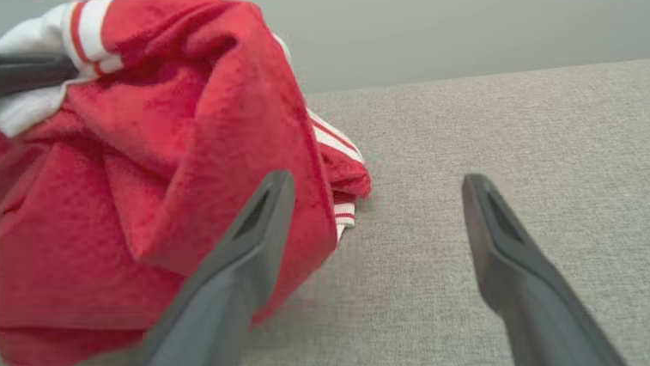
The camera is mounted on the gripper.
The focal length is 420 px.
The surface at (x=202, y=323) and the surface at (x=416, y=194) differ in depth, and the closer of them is the surface at (x=202, y=323).
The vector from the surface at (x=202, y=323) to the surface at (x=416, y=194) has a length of 0.211 metres.
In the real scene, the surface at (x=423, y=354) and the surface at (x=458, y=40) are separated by 0.507 metres, point to point.
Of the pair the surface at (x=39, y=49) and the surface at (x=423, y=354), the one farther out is the surface at (x=423, y=354).
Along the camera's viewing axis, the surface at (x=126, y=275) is 0.167 metres out.
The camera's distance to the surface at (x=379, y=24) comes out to 0.588 metres.
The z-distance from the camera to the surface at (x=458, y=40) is 0.582 metres.
